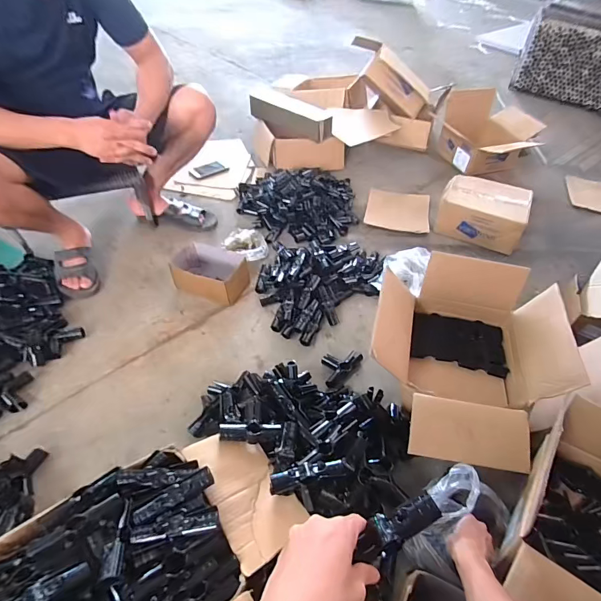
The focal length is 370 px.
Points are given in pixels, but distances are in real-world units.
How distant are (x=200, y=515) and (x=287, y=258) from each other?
35.58 inches

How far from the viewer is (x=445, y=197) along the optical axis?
1.468m

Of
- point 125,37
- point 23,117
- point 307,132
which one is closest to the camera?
point 23,117

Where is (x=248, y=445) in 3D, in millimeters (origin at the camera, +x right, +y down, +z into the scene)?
(-100, 297, 741)

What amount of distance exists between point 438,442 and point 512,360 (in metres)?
0.363

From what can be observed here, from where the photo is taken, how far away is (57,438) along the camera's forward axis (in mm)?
885

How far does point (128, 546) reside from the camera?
0.571m

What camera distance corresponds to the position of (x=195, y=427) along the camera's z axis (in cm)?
87.6

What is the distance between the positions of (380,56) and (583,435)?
1923mm

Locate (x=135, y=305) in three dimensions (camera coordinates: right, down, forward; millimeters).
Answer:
(-483, 28, 1205)

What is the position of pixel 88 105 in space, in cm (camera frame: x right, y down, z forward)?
(-60.1, -55.2, 125.9)

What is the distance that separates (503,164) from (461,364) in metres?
1.450

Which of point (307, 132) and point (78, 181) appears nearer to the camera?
point (78, 181)

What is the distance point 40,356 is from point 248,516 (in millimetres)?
735

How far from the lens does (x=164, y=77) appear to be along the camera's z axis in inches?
49.22

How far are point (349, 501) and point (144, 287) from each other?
937 millimetres

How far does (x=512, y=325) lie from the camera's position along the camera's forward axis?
3.264 ft

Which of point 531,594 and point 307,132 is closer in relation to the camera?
point 531,594

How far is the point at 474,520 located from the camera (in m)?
0.625

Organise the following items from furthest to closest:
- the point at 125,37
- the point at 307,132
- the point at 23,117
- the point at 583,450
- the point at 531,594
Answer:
the point at 307,132
the point at 125,37
the point at 23,117
the point at 583,450
the point at 531,594

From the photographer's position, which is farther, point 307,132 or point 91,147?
point 307,132

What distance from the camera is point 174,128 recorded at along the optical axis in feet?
4.154

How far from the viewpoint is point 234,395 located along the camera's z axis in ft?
3.088
